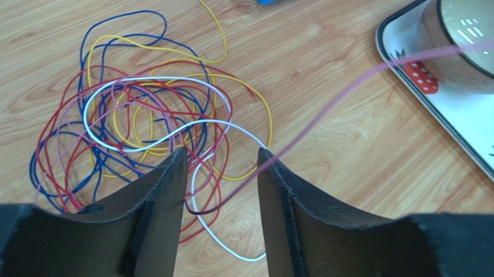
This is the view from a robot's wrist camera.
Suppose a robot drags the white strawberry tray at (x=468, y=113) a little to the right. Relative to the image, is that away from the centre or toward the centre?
away from the centre
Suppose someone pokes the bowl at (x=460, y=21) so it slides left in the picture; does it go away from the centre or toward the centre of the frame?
toward the centre
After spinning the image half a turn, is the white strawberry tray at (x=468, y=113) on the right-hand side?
no
